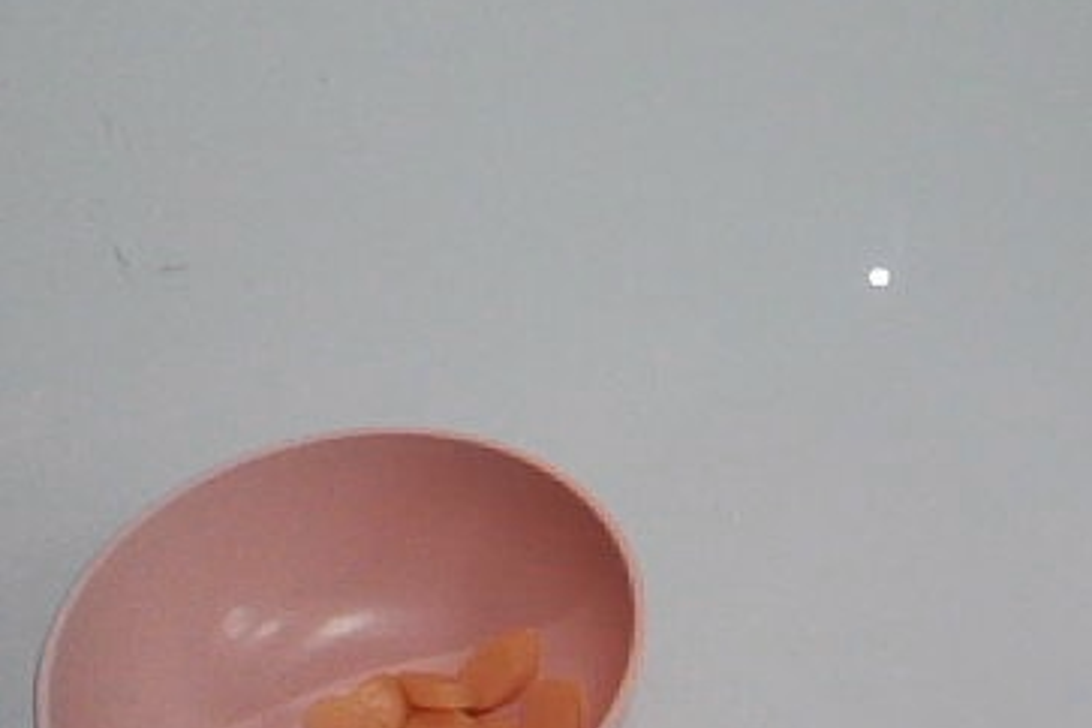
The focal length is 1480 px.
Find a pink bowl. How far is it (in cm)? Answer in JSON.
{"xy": [329, 561], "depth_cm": 39.7}
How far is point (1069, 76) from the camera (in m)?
0.623
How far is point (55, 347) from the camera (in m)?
0.498
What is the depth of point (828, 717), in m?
0.393
